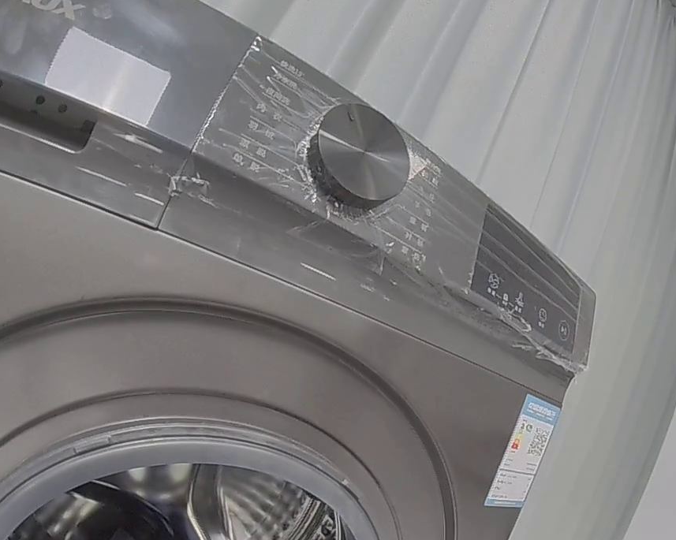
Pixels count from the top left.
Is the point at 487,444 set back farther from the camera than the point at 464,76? No
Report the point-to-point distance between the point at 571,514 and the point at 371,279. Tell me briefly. Somewhere around 1734 millimeters.
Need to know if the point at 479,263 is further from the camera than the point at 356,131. Yes
